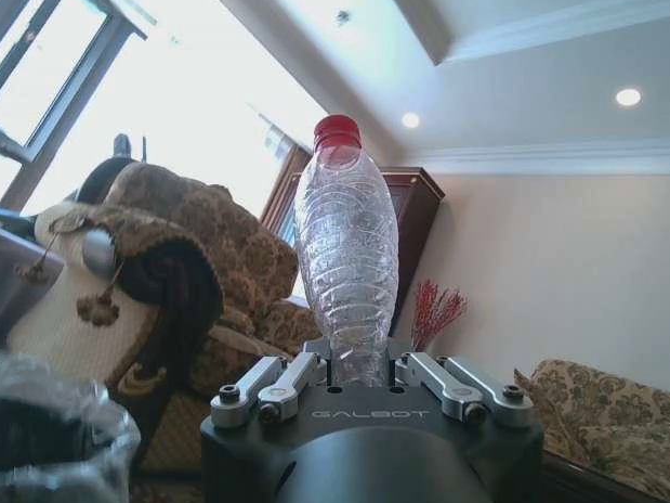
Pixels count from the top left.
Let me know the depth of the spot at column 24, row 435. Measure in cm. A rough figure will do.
38 centimetres or so.
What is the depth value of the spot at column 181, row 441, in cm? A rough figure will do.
Roughly 120 centimetres.
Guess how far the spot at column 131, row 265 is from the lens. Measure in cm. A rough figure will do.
It's about 102 centimetres away.
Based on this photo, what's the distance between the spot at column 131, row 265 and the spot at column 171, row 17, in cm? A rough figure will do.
Looks like 293 centimetres.
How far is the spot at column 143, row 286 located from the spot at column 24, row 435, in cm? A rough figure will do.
I'd say 72 centimetres.
